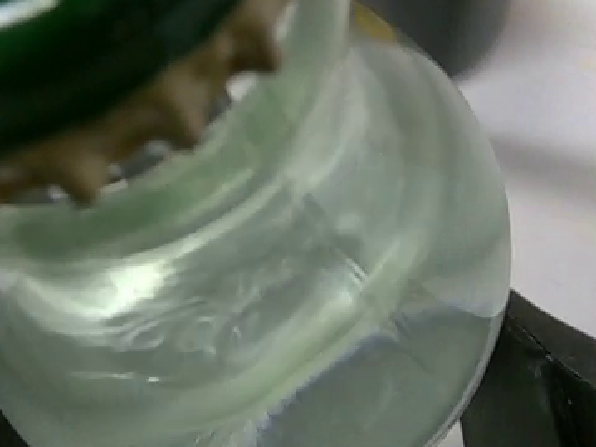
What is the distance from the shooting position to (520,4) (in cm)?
19.8

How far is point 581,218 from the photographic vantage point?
0.595 ft

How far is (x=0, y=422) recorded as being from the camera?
88 mm

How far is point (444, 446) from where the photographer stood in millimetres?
173

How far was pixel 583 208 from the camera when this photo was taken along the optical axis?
7.16 inches

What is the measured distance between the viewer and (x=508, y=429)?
98 millimetres

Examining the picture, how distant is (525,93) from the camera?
19.1 cm

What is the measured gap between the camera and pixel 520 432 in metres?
0.093

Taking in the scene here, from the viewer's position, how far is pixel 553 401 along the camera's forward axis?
79 mm

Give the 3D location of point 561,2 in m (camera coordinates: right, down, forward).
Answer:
(0.082, -0.069, 0.197)

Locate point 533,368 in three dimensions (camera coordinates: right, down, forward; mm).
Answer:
(31, 19, 85)
